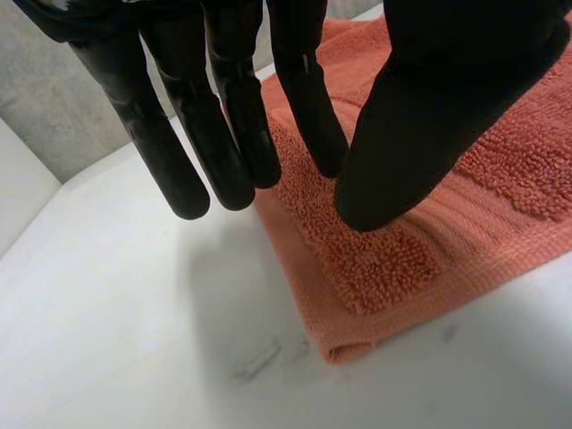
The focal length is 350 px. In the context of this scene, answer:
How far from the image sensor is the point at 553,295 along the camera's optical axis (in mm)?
87

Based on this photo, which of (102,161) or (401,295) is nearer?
(401,295)

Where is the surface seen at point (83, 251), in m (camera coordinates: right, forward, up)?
(-0.150, 0.258, -0.025)

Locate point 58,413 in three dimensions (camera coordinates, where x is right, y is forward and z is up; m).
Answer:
(-0.085, 0.129, -0.073)

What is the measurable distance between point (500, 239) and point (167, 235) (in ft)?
0.57

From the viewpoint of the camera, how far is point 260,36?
0.59 metres

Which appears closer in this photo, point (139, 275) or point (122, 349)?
point (122, 349)

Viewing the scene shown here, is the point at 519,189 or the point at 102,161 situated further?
the point at 102,161

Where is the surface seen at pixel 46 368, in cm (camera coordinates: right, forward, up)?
(-10.8, 15.7, -6.8)

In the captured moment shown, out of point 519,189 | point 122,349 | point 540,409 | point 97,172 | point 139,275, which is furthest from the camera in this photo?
point 97,172

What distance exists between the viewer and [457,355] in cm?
8.4

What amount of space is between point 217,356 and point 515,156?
12.9cm

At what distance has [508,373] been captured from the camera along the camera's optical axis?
7.7 centimetres

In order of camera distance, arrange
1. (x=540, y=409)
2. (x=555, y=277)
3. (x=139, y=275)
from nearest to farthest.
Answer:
(x=540, y=409), (x=555, y=277), (x=139, y=275)

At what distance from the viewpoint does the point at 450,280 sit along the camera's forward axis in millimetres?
102

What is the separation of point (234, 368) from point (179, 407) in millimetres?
20

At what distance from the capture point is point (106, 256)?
0.755 feet

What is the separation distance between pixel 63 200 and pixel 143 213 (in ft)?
0.87

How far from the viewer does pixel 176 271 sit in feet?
0.57

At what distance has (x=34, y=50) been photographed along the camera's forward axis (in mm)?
518

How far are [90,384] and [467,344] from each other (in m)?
0.13

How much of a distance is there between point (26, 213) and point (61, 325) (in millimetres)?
367

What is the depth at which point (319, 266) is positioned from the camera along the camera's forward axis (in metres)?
0.13
